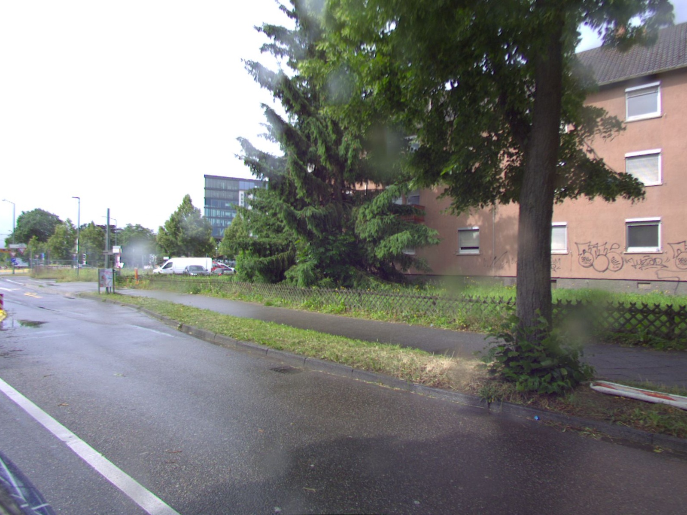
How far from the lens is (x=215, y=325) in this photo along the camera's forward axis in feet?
33.9

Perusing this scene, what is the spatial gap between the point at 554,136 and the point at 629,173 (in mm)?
2093

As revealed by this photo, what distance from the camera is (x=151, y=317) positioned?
1286 cm

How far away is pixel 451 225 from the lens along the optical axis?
23.7 m

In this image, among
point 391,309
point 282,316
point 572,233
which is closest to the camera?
point 391,309

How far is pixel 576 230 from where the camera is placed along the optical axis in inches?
770

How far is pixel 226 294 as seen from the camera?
18499mm

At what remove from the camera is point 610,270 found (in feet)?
61.2

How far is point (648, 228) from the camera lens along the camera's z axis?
21423 millimetres

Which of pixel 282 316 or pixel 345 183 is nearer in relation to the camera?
pixel 282 316

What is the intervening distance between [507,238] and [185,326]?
16.7 meters

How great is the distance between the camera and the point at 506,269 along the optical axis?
21614 millimetres

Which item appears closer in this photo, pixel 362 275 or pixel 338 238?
pixel 362 275

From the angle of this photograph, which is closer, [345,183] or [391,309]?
[391,309]

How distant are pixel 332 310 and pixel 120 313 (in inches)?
278

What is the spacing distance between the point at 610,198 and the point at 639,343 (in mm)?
3464

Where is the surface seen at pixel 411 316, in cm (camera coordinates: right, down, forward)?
(168, 139, 1050)

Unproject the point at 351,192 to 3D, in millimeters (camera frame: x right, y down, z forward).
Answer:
(401, -3060, 20681)

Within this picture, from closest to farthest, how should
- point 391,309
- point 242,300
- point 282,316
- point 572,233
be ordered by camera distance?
point 391,309 < point 282,316 < point 242,300 < point 572,233

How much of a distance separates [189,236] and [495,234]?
6866cm

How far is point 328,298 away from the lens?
12912 millimetres

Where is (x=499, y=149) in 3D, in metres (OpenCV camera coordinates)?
(1.90, -1.27, 5.19)

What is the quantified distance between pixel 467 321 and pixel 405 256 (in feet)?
36.2
